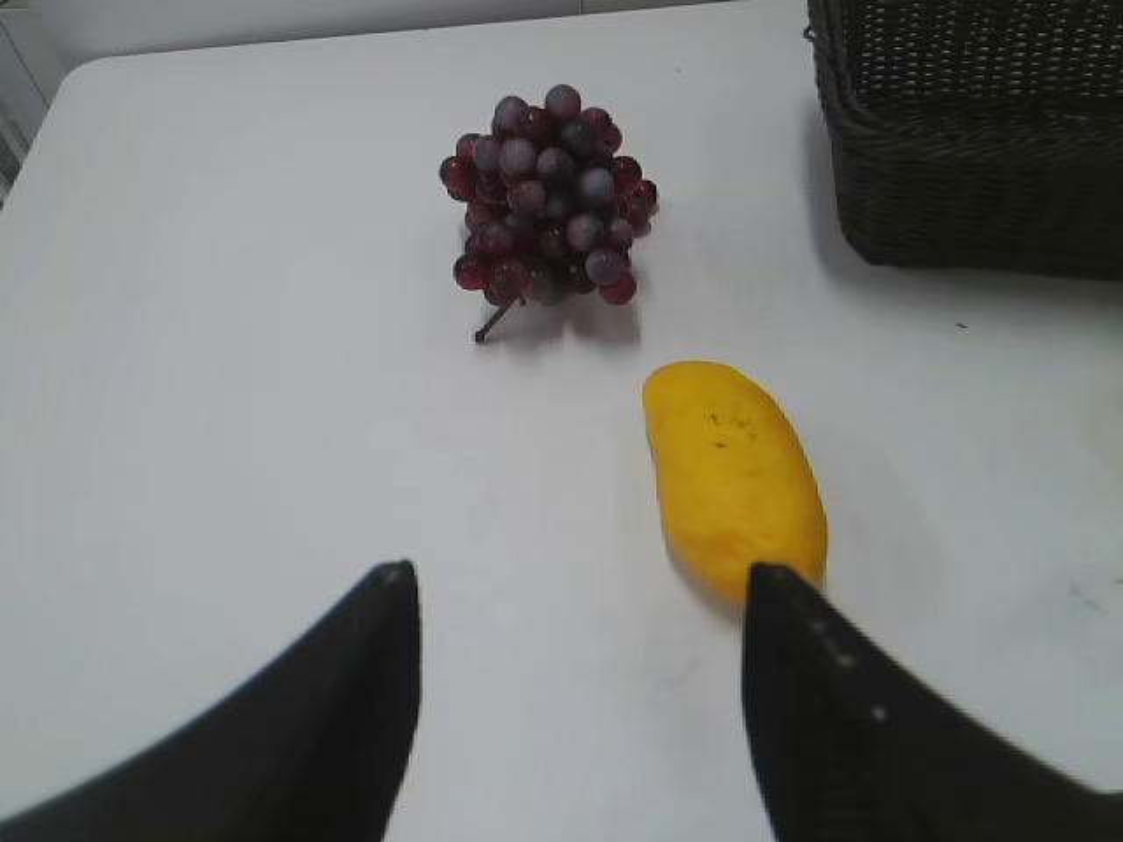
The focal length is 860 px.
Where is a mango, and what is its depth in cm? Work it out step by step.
Position in the image: (732, 472)
Endpoints: (658, 505), (810, 461)
Apparent size = √((810 - 658)² + (505 - 461)²) = 158 px
Actual size ≈ 6.1 cm
Distance from the camera = focal length × actual size / apparent size = 860 × 6.1 / 158 = 33.2 cm
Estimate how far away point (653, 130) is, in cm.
52.9
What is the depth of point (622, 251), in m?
0.404
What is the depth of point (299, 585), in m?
0.348
